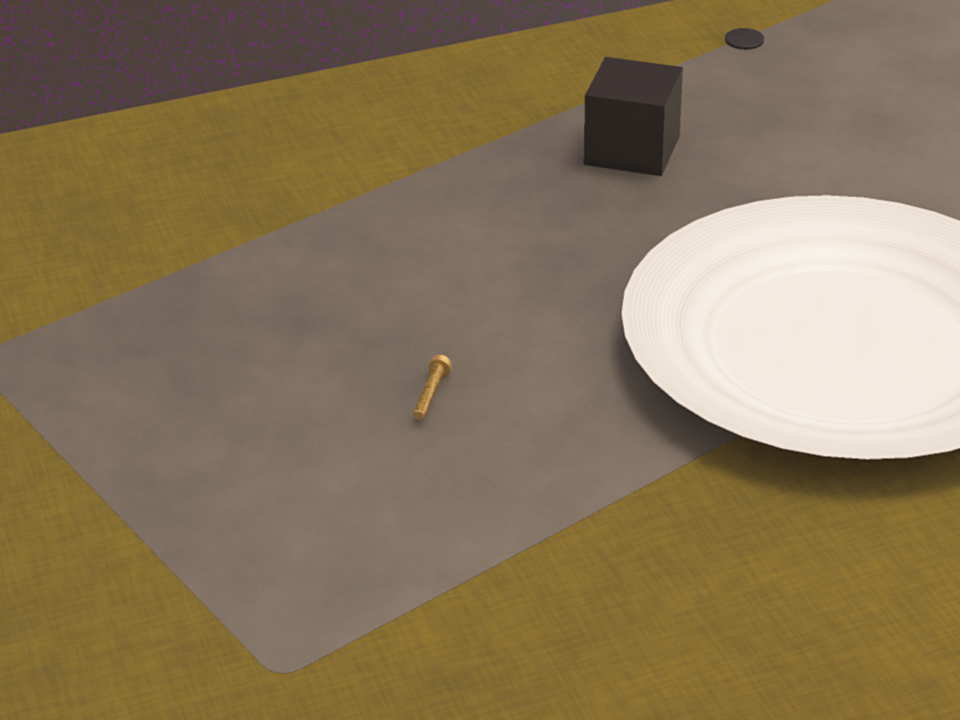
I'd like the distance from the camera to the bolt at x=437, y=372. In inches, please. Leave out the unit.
35.3
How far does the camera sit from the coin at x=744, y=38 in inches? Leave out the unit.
44.5
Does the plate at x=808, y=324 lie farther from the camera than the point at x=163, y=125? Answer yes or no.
No
